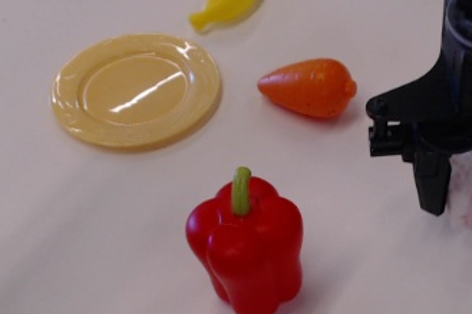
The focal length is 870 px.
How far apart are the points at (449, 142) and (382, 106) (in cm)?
3.7
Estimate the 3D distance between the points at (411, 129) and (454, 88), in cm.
2.8
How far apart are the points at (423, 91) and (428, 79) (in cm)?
0.7
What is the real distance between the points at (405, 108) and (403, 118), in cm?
0.6
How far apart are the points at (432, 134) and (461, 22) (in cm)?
6.0
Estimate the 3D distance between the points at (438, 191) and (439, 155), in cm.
2.7
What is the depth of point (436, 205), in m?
0.410
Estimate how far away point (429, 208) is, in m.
0.412
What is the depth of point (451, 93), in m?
0.377
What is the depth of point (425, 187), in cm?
39.6
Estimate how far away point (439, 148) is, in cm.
38.1
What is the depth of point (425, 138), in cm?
38.0
